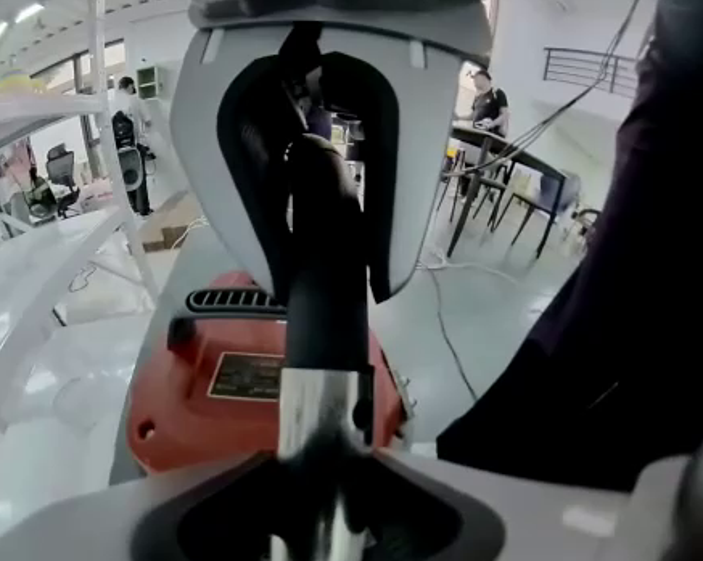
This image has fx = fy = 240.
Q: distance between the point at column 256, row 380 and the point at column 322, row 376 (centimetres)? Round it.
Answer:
7cm
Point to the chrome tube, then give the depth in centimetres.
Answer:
column 317, row 449, 8cm
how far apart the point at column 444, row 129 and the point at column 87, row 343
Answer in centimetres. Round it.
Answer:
123cm
